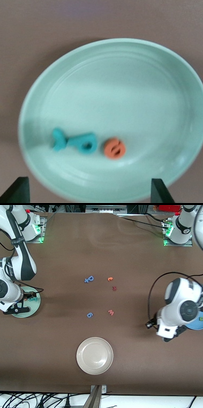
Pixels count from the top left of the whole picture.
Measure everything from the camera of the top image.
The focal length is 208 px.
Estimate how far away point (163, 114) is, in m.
0.236
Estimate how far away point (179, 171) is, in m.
0.251
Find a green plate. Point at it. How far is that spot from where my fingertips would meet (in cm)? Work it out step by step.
Where the fingertips would meet: pixel (92, 182), depth ≈ 16.4 cm
Green plate: pixel (158, 85), depth ≈ 21.9 cm
Forward = object depth − fingertip depth = 21.9 − 16.4 = 5.5 cm
Right of the fingertips ≈ 6.6 cm
Down from the fingertips ≈ -8.3 cm
Total distance = √(forward² + right² + down²) = √(5.5² + 6.6² + (-8.3)²) = 11.9 cm
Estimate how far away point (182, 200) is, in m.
0.307
